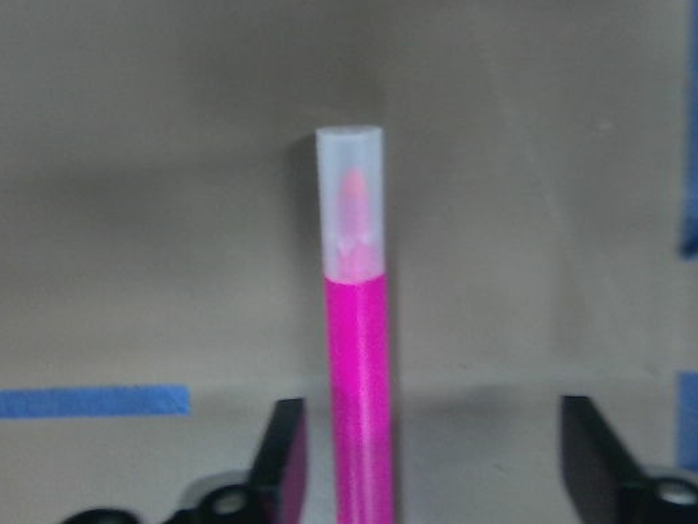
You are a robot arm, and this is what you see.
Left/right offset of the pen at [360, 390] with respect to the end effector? It comes to 1.9 centimeters left.
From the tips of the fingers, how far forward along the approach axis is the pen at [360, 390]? It's 2.5 centimeters.
